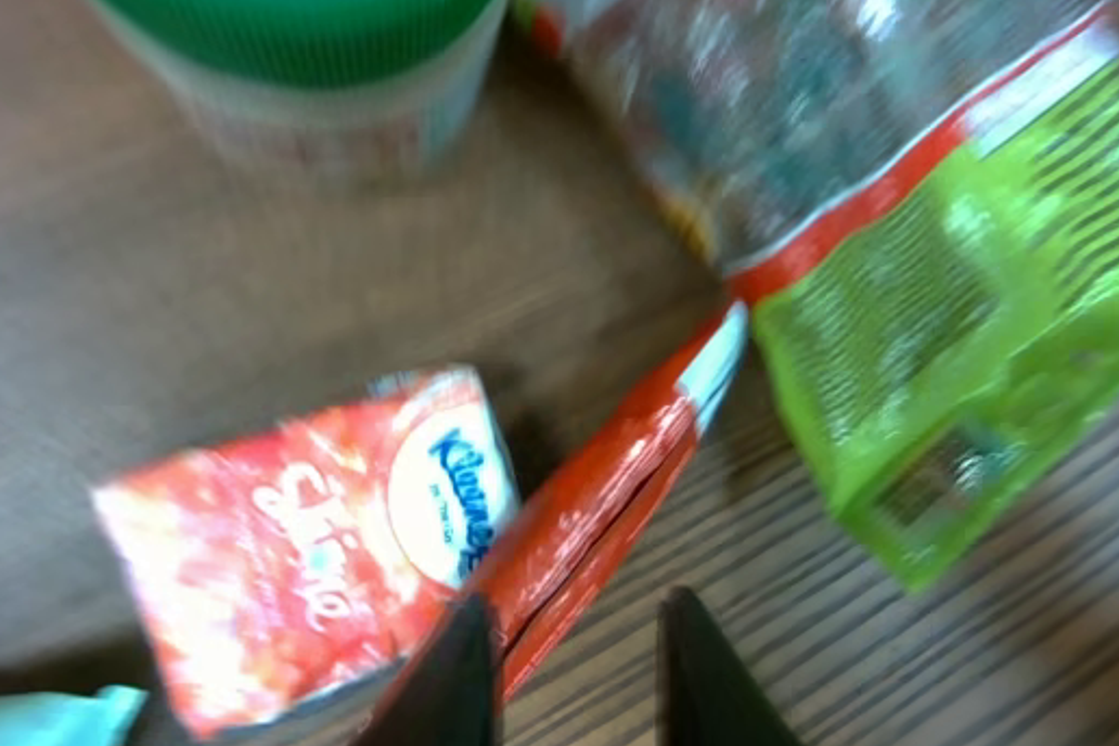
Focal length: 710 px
Looking at the picture, what's the actual width of the packet at (302, 534)? (in centimetres) Roughly is fine. Return JSON. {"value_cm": 7}
